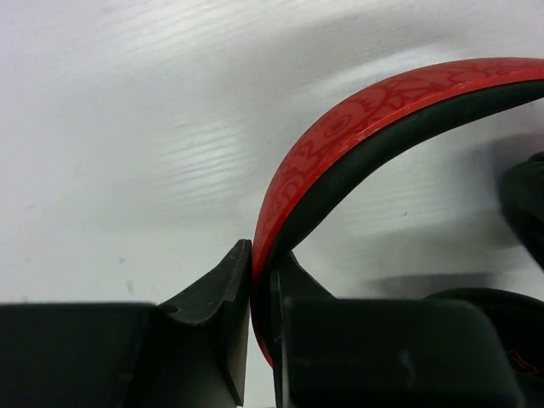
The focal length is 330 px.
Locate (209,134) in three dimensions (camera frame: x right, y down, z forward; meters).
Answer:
(-0.034, -0.038, 0.173)

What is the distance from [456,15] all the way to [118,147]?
0.574ft

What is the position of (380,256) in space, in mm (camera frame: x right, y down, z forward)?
(65, 30, 205)

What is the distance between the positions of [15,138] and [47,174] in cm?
2.3

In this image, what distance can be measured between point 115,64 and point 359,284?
0.613ft

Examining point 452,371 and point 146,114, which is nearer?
point 452,371

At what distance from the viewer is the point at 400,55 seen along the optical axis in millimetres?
152

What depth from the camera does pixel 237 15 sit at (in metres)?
0.147

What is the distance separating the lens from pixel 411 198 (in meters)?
0.186

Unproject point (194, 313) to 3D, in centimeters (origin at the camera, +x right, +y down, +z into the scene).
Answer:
(-1.7, 2.2, 6.9)

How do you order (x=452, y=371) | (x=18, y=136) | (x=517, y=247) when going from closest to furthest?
(x=452, y=371) → (x=18, y=136) → (x=517, y=247)

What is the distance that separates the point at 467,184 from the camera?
0.592ft

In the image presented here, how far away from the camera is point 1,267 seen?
0.221m

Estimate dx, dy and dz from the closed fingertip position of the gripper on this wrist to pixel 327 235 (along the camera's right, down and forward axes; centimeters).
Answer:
(3.8, 0.0, 4.9)

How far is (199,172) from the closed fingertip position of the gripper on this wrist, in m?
0.061

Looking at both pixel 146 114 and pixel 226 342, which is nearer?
pixel 226 342

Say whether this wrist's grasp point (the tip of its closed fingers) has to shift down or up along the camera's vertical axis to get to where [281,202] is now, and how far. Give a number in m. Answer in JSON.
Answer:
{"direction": "up", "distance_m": 0.018}

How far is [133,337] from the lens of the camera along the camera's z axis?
0.110 feet

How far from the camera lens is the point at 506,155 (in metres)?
0.172

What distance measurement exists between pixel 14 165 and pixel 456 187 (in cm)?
24.8

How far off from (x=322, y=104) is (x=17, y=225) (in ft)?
0.650

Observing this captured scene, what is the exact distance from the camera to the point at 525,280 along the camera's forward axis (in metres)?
0.209

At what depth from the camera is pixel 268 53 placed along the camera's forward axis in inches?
6.05

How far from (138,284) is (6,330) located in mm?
205

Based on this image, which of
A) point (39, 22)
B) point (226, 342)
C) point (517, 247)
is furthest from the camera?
point (517, 247)

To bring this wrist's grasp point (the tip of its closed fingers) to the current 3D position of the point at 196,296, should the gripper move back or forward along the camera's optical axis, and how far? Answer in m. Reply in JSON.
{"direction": "back", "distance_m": 0.066}
